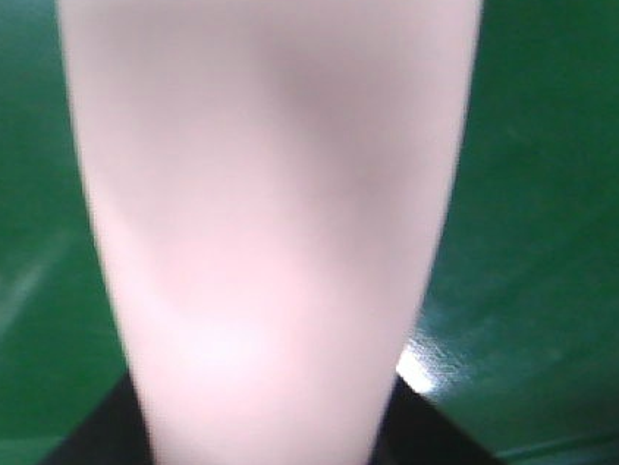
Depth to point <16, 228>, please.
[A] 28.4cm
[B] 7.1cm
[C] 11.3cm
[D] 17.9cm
D
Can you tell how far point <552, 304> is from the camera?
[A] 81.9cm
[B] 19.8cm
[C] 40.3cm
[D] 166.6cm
B
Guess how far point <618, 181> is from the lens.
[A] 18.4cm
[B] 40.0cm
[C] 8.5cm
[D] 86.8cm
A
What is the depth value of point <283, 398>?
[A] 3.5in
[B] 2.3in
A
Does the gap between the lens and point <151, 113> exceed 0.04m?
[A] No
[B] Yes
B
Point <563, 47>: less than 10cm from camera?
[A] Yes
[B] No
B
